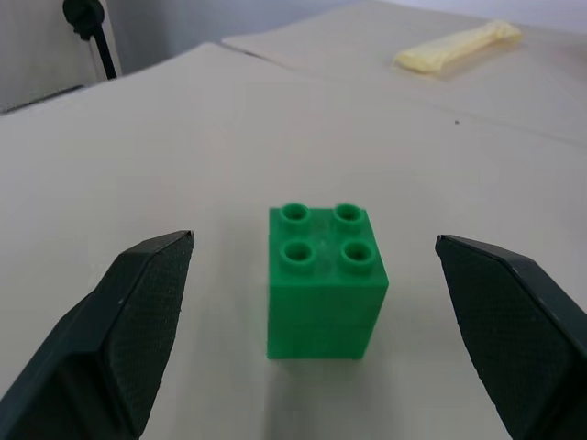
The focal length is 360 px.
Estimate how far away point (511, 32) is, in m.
0.413
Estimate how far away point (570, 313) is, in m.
0.062
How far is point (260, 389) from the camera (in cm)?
10.4
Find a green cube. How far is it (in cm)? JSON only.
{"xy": [323, 280], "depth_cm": 9.3}
